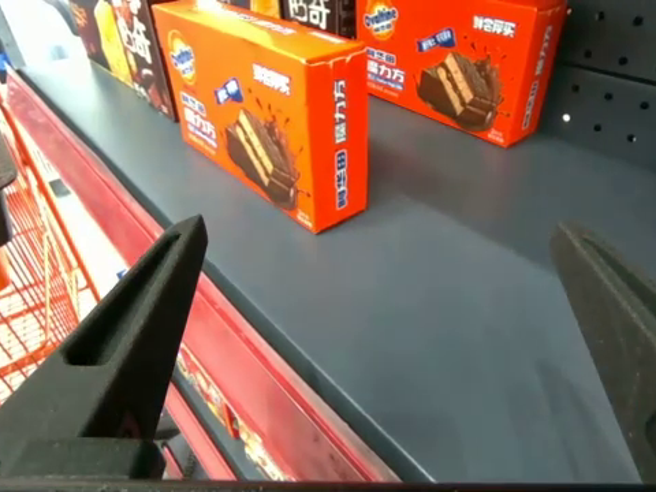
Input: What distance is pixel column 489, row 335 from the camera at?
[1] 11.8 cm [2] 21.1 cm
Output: 2
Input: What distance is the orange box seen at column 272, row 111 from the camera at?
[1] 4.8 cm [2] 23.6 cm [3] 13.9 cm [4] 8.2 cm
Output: 2
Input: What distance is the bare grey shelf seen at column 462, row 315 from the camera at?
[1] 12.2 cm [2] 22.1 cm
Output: 2
